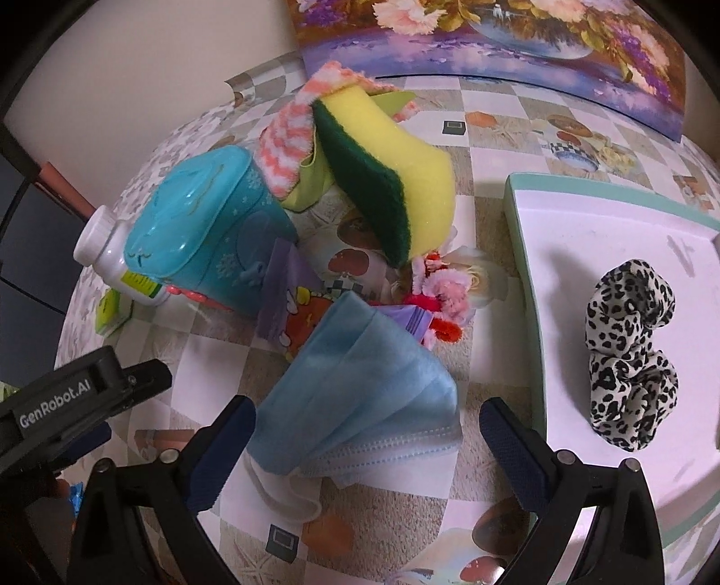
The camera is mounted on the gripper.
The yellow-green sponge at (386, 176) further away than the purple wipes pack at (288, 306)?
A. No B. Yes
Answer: A
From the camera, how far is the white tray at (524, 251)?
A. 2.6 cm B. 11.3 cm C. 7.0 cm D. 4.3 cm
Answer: B
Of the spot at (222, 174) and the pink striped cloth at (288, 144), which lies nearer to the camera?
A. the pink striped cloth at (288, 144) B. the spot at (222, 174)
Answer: B
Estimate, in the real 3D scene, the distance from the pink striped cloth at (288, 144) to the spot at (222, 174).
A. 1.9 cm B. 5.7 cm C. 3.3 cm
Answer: B
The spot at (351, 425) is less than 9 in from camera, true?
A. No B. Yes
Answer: B
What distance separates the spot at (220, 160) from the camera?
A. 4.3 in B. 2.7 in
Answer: A
